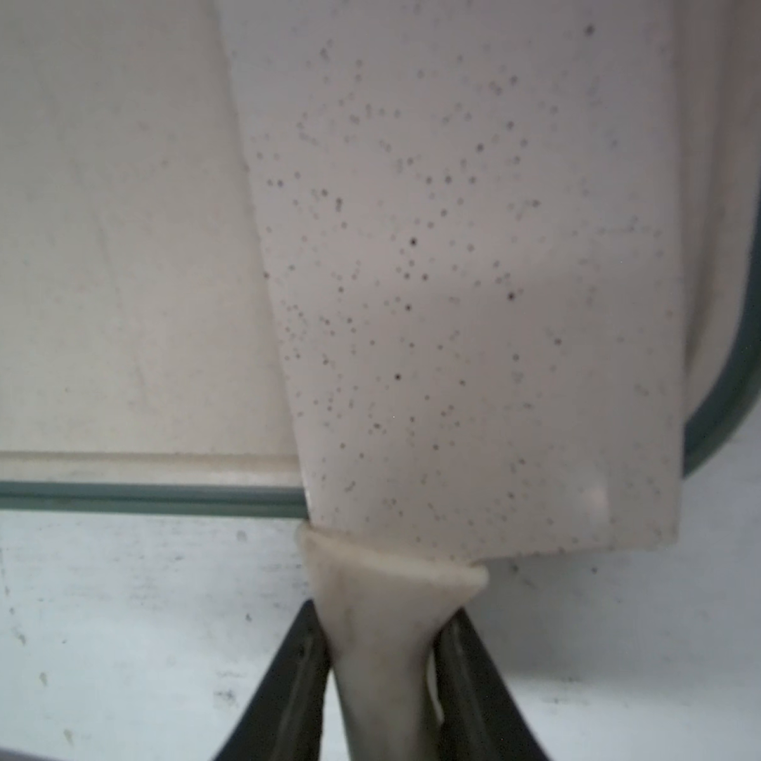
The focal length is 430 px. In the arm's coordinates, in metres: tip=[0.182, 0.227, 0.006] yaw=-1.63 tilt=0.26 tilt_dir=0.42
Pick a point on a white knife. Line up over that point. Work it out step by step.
White knife: pixel (471, 263)
Where the gripper would land: (370, 622)
Offset right in the picture: about 0.017 m
Offset up in the picture: about 0.072 m
Picture right, in the arm's axes = (cos(yaw), sin(yaw)) = (cos(-1.63), sin(-1.63)) = (-0.059, -0.998)
Picture up, in the arm's axes = (-sin(yaw), cos(yaw)) = (0.998, -0.059)
Move = offset right * picture right + offset up * picture up = 0.017 * (-0.059, -0.998) + 0.072 * (0.998, -0.059) = (0.071, -0.021) m
New position = tip + move = (0.182, 0.227) + (0.071, -0.021) = (0.253, 0.206) m
Length of the move = sqrt(0.071^2 + (-0.021)^2) = 0.074 m
Lined up before the move (within 0.02 m)? 0.074 >= 0.02, so no
